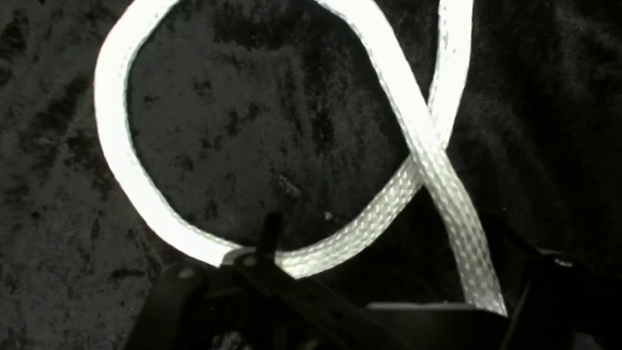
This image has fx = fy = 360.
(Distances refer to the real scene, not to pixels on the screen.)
- Euclidean the spot at pixel (581, 36)–the spot at pixel (73, 120): 9.5 inches.
- sensor-to-spot at pixel (581, 36) distance: 6.0 inches.
- range to the spot at pixel (41, 199): 7.5 inches.
- depth to the spot at pixel (358, 215): 6.8 inches.
- distance camera to the spot at pixel (187, 197): 7.1 inches.
